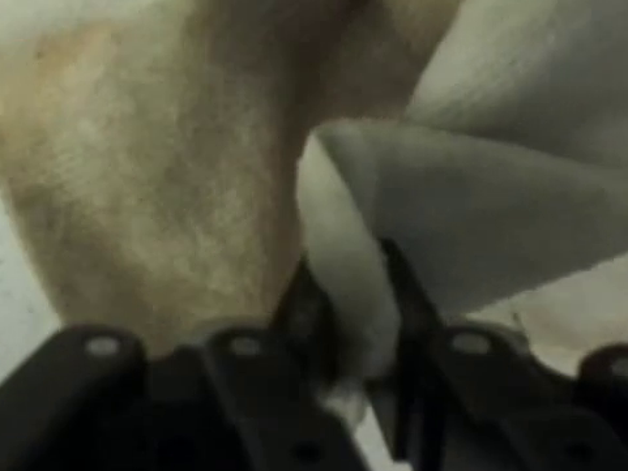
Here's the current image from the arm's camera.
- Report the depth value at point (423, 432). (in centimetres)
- approximately 13.7 cm
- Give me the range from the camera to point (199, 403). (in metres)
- approximately 0.117 m
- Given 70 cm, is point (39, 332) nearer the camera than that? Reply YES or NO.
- YES
